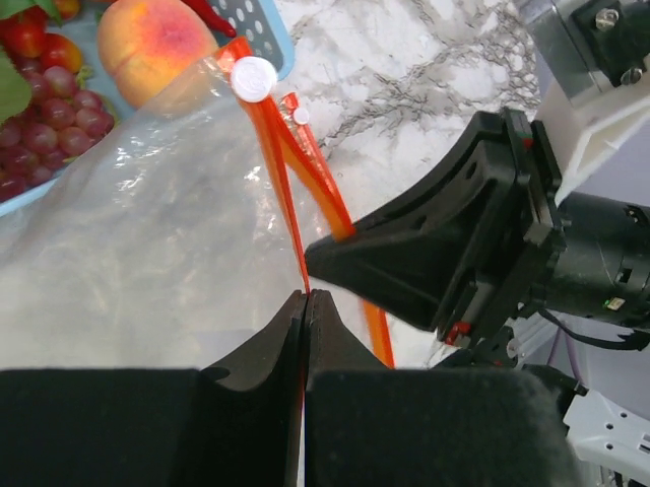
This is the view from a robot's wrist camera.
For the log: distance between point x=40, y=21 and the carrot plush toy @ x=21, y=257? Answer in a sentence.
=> I don't see any carrot plush toy in this image.
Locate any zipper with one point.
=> x=274, y=152
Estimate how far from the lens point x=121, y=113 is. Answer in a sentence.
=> By my estimate, point x=121, y=113 is 29.6 centimetres from the camera.
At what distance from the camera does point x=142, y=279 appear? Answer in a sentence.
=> Point x=142, y=279 is at a depth of 32.3 centimetres.
